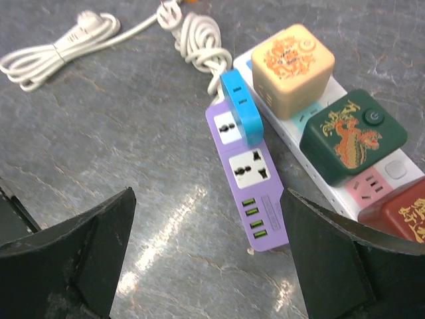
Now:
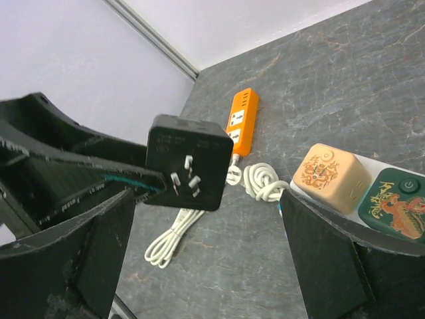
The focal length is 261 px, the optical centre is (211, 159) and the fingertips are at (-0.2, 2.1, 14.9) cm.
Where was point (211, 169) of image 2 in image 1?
out of view
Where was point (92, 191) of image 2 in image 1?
out of view
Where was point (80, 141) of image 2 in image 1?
out of view
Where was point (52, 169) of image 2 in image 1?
out of view
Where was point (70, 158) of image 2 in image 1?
out of view
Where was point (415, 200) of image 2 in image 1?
[370, 133]
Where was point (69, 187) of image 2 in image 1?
out of view
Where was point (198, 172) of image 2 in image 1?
out of view
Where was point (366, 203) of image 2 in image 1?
[323, 115]
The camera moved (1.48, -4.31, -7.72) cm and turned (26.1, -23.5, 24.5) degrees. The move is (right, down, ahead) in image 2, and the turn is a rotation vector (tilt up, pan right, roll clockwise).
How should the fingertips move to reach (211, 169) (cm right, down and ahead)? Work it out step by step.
In image 1: out of view, so can't triangulate
Estimated depth ≈ 18.4 cm
Right of the camera = (x − centre x) × depth / focal length = (211 − 211) × 18.4 / 261 = 0.0 cm
Down from the camera = (y − centre y) × depth / focal length = (169 − 159) × 18.4 / 261 = 0.7 cm
Offset = (right, down, depth) − fingertips = (0.0, 0.7, 18.4) − (-0.2, 2.1, 14.9) = (0.2, -1.4, 3.5) cm
Between the fingers? no
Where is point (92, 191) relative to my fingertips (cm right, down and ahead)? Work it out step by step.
In image 1: out of view, so can't triangulate
Estimated depth ≈ 16.8 cm
Right of the camera = (x − centre x) × depth / focal length = (92 − 211) × 16.8 / 261 = -7.7 cm
Down from the camera = (y − centre y) × depth / focal length = (191 − 159) × 16.8 / 261 = 2.1 cm
Offset = (right, down, depth) − fingertips = (-7.7, 2.1, 16.8) − (-0.2, 2.1, 14.9) = (-7.5, 0.0, 1.9) cm
Between the fingers? no
